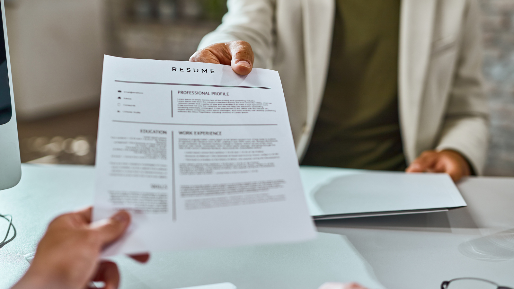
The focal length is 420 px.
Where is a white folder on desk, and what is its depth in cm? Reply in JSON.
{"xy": [376, 192], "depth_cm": 64.3}
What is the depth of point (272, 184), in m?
0.411
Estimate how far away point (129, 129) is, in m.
0.404
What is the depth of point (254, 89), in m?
0.479
